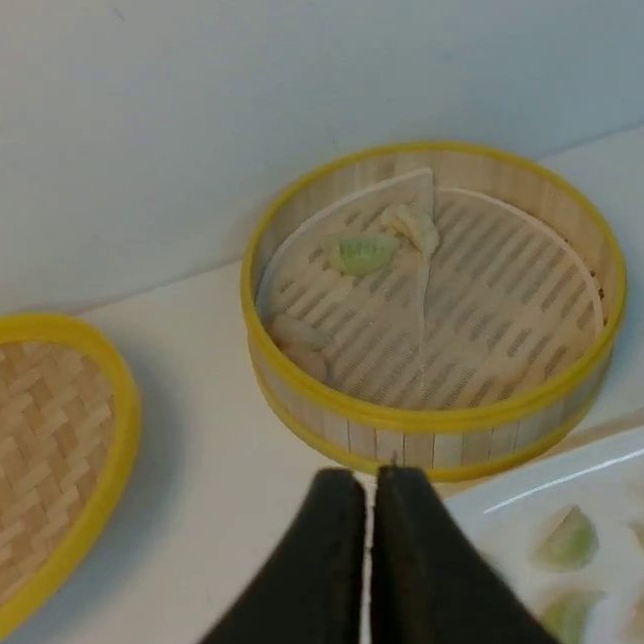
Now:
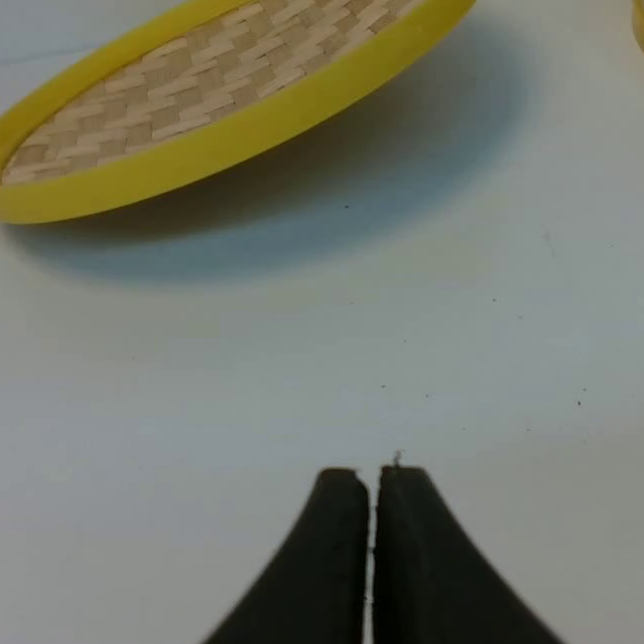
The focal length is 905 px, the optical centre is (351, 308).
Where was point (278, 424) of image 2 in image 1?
out of view
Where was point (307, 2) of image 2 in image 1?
out of view
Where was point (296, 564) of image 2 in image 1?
on the gripper
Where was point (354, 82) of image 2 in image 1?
[59, 575]
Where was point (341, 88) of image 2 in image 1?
[51, 583]
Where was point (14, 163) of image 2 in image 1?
out of view
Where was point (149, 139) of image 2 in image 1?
out of view
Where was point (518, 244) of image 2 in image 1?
[194, 611]
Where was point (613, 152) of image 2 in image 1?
[248, 503]
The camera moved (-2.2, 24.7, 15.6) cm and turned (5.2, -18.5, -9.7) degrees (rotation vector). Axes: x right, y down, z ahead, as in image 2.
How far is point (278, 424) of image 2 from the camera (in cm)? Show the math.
In image 1: out of view, so can't triangulate
Estimated depth ≈ 31.4 cm
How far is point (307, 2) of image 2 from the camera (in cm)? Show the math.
In image 1: out of view, so can't triangulate
Estimated depth ≈ 50.0 cm
